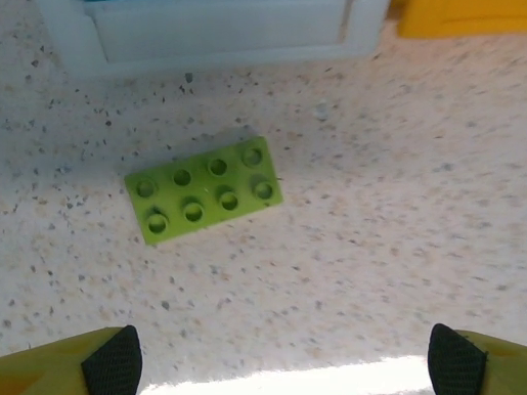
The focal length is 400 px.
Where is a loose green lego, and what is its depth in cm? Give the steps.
Position in the image: (204, 189)
Opposite edges: (135, 211), (274, 166)
Apparent span = √((274 - 135)² + (211 - 166)²) = 146 px
True span ≈ 6.3 cm
Depth = focal length · true span / apparent span = 400 · 6.3 / 146 = 17.3 cm
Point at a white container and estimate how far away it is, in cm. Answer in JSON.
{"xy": [230, 19], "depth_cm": 14.2}
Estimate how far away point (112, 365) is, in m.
0.079
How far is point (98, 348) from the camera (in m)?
0.076
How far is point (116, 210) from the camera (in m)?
0.177
